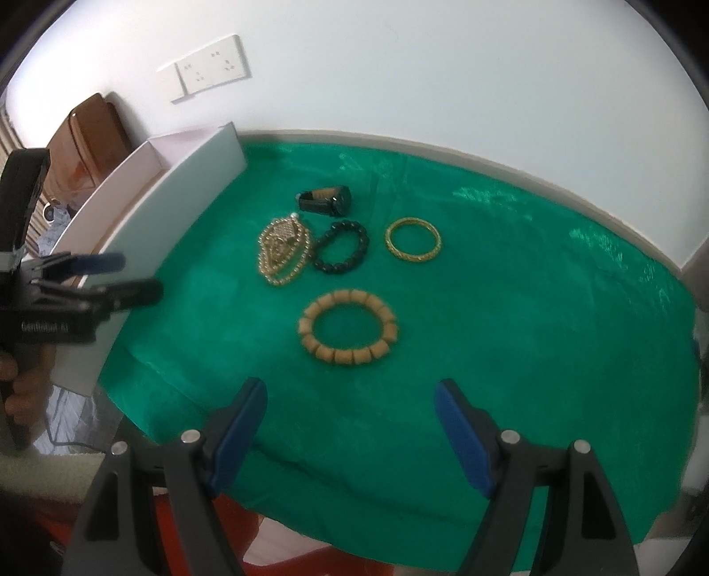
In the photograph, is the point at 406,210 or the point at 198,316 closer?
the point at 198,316

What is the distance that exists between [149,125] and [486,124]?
0.76 metres

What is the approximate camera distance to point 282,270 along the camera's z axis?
31.1 centimetres

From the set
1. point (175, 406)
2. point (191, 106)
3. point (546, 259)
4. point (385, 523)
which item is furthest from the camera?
point (191, 106)

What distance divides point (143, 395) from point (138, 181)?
0.52 m

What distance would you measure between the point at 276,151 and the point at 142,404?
0.45 metres

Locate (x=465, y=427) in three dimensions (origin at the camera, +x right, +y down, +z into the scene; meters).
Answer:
(0.039, 0.041, 0.079)

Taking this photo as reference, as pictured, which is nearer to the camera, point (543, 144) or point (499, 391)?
point (499, 391)

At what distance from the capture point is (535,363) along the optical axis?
234 mm

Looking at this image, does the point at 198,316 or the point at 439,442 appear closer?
the point at 439,442

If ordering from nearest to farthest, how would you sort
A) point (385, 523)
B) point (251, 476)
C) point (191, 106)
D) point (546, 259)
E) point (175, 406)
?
point (385, 523) < point (251, 476) < point (175, 406) < point (546, 259) < point (191, 106)

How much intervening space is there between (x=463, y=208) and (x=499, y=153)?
110 mm

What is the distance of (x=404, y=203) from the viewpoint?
345 millimetres

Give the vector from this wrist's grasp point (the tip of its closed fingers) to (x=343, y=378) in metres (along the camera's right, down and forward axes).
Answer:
(-0.008, 0.031, 0.120)

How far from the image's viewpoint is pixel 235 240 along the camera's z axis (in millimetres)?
345

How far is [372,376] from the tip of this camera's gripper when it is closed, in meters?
0.12

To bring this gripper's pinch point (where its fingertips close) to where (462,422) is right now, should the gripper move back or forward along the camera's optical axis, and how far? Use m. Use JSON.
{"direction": "back", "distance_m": 0.047}

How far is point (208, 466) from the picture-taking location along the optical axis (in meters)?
0.06

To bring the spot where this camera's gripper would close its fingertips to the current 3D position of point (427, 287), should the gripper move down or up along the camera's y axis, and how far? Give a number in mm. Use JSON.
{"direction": "up", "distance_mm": 56}

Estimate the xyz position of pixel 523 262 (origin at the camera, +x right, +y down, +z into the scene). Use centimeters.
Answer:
(21.5, -5.4, 28.9)

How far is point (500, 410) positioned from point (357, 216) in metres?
0.28

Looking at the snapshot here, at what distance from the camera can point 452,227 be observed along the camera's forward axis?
32.1 centimetres

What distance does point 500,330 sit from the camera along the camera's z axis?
0.836 ft

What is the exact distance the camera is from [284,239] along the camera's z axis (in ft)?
1.07

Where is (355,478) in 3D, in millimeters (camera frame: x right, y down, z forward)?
(4, 152, 205)

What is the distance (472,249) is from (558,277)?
0.13 m

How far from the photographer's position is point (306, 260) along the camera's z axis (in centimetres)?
31.5
